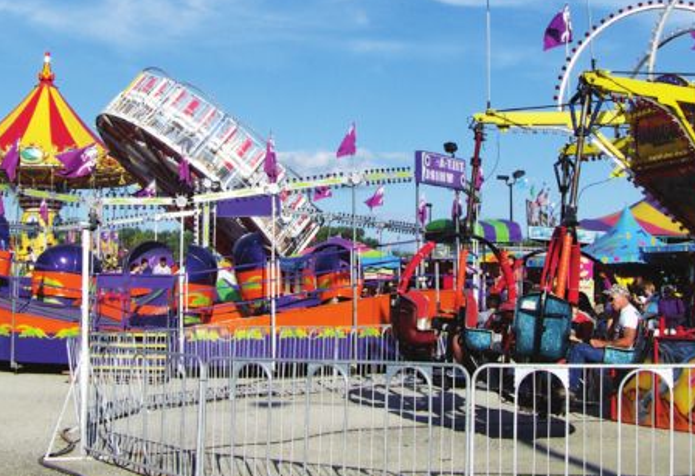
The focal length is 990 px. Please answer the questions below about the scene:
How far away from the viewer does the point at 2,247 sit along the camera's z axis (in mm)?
21228

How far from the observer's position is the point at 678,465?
8.89 metres

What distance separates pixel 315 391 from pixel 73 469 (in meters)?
5.05

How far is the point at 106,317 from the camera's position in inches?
753

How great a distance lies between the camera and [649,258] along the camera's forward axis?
28655 millimetres

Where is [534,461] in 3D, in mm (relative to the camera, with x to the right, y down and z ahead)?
(1676, 2002, 8950)

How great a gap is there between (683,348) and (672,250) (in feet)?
57.1

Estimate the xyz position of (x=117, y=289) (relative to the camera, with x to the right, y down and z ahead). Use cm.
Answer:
(-448, 99, 1942)

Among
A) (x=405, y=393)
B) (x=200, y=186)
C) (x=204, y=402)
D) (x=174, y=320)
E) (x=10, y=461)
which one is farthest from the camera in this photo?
(x=200, y=186)

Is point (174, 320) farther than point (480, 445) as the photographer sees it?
Yes

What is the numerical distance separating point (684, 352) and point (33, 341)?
38.6ft

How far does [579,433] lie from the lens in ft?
35.2

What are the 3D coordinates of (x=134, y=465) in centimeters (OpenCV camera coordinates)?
(-187, 200, 881)

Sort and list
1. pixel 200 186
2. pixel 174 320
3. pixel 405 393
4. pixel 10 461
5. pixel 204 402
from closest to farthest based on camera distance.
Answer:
pixel 204 402
pixel 10 461
pixel 405 393
pixel 174 320
pixel 200 186

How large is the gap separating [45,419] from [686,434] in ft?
24.5

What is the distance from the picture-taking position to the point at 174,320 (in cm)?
1862

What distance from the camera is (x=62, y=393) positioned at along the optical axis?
591 inches

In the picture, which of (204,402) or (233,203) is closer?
(204,402)

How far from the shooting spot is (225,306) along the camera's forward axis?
19.9 meters

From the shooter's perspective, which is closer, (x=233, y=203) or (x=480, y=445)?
(x=480, y=445)

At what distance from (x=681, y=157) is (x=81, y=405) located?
8478 mm

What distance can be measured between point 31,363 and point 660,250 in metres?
17.6

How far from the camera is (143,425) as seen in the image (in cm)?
909
